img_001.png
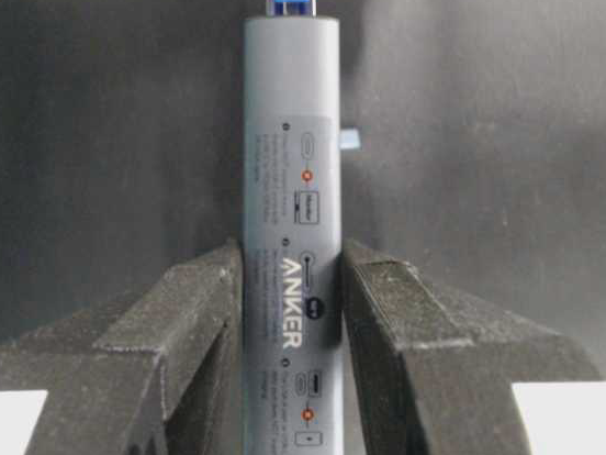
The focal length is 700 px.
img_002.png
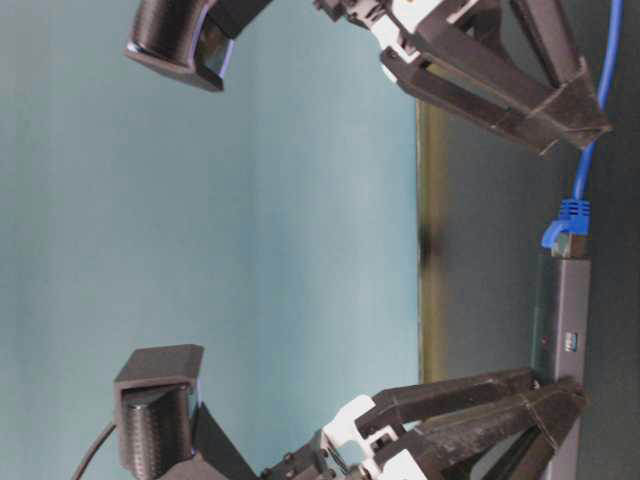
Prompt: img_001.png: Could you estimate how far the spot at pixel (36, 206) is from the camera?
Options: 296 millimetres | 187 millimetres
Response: 187 millimetres

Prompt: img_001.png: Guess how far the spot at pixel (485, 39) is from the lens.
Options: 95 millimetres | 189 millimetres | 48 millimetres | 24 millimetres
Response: 189 millimetres

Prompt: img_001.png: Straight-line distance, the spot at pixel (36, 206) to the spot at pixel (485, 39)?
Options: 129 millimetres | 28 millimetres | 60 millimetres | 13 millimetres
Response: 129 millimetres

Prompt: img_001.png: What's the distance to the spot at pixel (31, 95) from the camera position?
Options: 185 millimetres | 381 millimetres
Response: 185 millimetres

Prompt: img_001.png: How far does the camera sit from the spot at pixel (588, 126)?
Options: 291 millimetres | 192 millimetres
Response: 192 millimetres

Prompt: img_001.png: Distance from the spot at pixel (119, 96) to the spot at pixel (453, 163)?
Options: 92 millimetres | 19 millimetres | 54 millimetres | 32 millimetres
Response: 92 millimetres

